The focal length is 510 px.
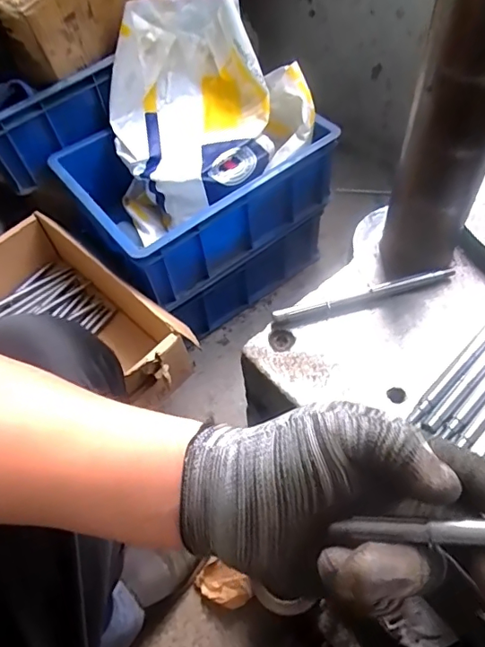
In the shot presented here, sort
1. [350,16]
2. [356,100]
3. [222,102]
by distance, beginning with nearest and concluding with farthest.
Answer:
[222,102] → [350,16] → [356,100]

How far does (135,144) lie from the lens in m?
0.910

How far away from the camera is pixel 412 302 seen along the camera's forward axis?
43.7cm

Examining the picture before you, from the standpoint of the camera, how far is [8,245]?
0.852 meters

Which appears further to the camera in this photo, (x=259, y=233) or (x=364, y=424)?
(x=259, y=233)

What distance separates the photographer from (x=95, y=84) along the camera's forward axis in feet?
2.623

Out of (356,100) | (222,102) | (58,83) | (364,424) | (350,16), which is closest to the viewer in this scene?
(364,424)

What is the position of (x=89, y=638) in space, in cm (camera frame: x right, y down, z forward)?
(-12.4, 25.4, 41.6)

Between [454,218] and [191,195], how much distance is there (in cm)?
50.4

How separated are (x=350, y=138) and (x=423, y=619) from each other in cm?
99.1

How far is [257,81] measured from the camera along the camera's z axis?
820 millimetres

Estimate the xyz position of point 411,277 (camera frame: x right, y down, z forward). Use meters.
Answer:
(0.147, -0.040, 0.442)

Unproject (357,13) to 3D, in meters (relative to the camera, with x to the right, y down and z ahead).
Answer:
(0.234, -0.632, 1.028)

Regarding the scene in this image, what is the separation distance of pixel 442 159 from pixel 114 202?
68.0 cm

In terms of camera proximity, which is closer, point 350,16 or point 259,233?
point 259,233

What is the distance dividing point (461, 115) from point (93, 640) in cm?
48.0

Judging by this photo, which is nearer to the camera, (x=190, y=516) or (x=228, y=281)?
(x=190, y=516)

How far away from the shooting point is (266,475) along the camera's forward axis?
0.237 m

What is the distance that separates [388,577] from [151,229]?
0.720 metres

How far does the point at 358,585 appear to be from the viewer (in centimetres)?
20.7

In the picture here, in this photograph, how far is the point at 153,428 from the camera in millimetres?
283

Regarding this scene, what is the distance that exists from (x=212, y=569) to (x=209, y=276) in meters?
0.438

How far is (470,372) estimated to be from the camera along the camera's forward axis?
39.0cm
